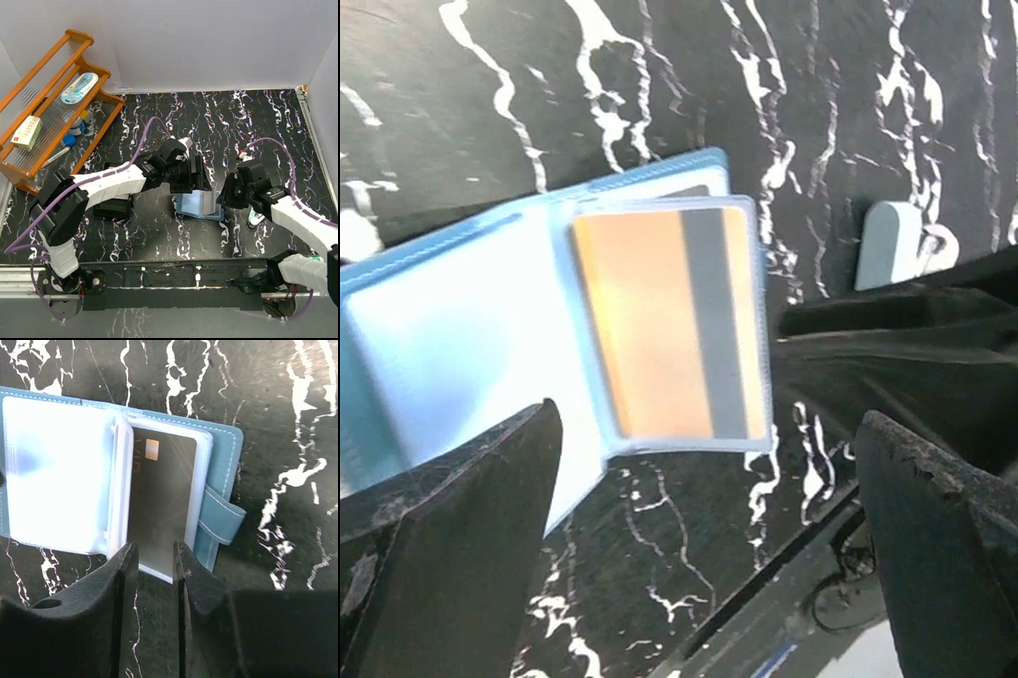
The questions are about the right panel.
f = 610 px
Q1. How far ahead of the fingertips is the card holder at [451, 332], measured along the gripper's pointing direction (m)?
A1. 0.023 metres

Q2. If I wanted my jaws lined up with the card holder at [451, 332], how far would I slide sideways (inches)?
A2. Left 2.6 inches

